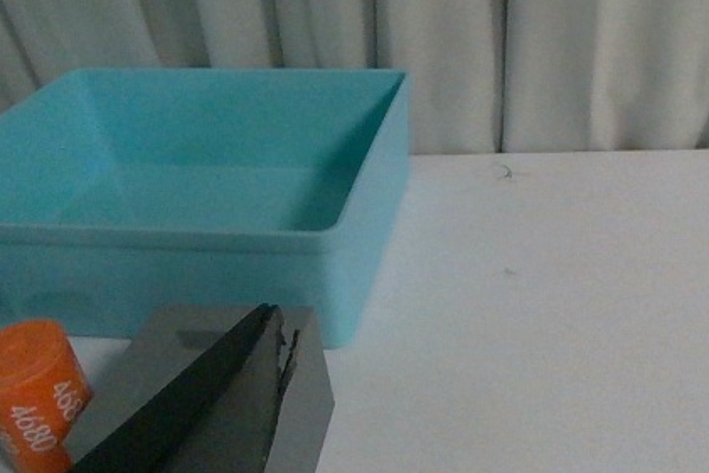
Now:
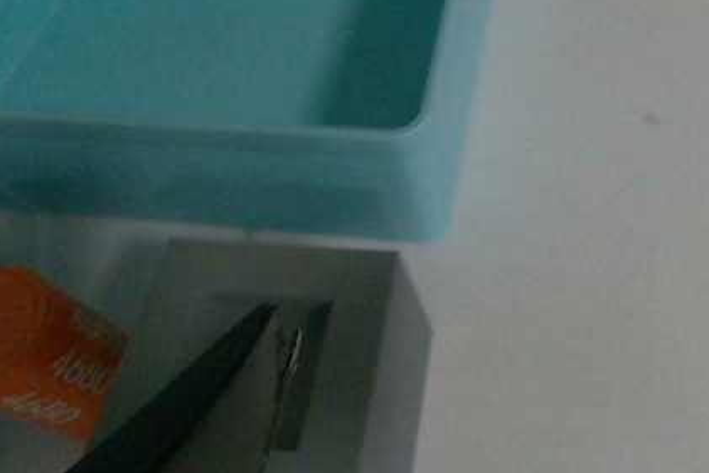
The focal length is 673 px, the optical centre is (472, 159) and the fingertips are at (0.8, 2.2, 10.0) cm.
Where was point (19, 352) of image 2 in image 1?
[39, 367]
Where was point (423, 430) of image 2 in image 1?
[320, 469]
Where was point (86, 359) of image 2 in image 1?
[74, 394]
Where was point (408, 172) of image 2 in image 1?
[327, 268]
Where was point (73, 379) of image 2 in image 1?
[62, 406]
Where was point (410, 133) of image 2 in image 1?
[331, 232]
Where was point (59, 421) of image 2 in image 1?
[38, 449]
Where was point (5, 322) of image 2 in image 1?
[33, 350]
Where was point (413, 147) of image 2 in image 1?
[333, 245]
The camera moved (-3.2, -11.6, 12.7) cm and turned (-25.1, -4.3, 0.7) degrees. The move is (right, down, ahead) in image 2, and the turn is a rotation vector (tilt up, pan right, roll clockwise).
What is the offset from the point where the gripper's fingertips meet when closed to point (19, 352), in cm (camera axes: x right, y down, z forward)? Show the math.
Same point in image 1: (39, 367)
Lens distortion: small
Corrected for the turn = (39, 367) rotated by (25.1, 4.3, -0.7) degrees = (122, 67)
Disparity in y = 67 − 352 = -285 px
Pixels from centre = 67 − 159 = -92 px
Depth = (focal length × move down − pixels from centre × move ahead) ÷ disparity = (673 × (-11.6) − (-92) × 12.7) ÷ (-285) = (-7806.8 − (-1168.4)) ÷ (-285) = -6638.4 ÷ (-285) = 23.3 cm
Right of the camera ≈ -15.9 cm
Down from the camera ≈ 6.8 cm
Offset = (right, down, depth) − fingertips = (-15.9, 6.8, 23.3) − (0.8, 2.2, 10.0) = (-16.7, 4.6, 13.3) cm
Between the fingers? no
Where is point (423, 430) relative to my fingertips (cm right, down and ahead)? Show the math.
Same point in image 1: (320, 469)
Lens distortion: small
Corrected for the turn = (320, 469) rotated by (25.1, 4.3, -0.7) degrees = (386, 154)
Disparity in y = 154 − 430 = -276 px
Pixels from centre = 154 − 159 = -5 px
Depth = (focal length × move down − pixels from centre × move ahead) ÷ disparity = (673 × (-11.6) − (-5) × 12.7) ÷ (-276) = (-7806.8 − (-63.5)) ÷ (-276) = -7743.3 ÷ (-276) = 28.1 cm
Right of the camera = (x − centre x) × depth ÷ focal length = (423 − 472) × 28.1 ÷ 673 = -2.0 cm
Down from the camera = (y − centre y) × depth ÷ focal length = (430 − 159) × 28.1 ÷ 673 = 11.3 cm
Offset = (right, down, depth) − fingertips = (-2.0, 11.3, 28.1) − (0.8, 2.2, 10.0) = (-2.8, 9.1, 18.1) cm
Between the fingers? no
